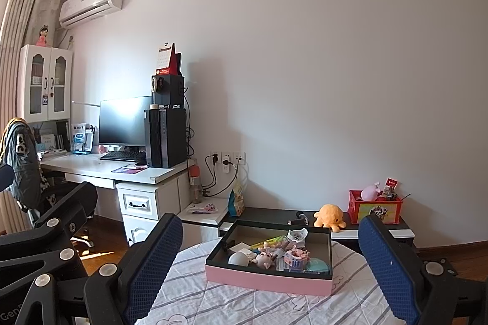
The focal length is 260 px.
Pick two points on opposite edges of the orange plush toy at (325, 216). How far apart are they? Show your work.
Actual size ≈ 20.1 cm
Edges: (314, 213), (346, 222)
Apparent size = √((346 - 314)² + (222 - 213)²) = 33 px
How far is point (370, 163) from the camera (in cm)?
165.1
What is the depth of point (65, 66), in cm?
184.0
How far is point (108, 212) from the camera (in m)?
2.08
